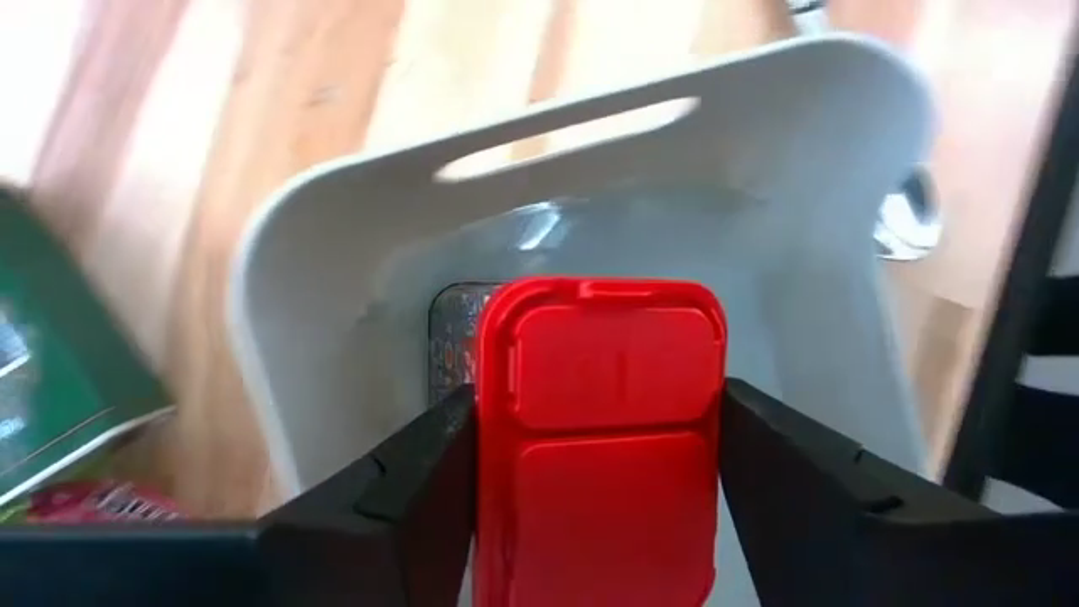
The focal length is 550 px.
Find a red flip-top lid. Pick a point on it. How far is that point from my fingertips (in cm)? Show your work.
Where the fingertips would meet: pixel (594, 404), depth ≈ 11.0 cm
Red flip-top lid: pixel (601, 348), depth ≈ 9.3 cm
Forward = object depth - fingertip depth = 9.3 - 11.0 = -1.7 cm
Right of the fingertips ≈ 0.0 cm
Down from the fingertips ≈ -1.2 cm
Straight-line distance = √(forward² + right² + down²) = √((-1.7)² + 0.0² + (-1.2)²) = 2.1 cm
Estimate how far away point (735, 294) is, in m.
0.186
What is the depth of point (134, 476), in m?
0.167
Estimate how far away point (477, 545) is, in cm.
9.3
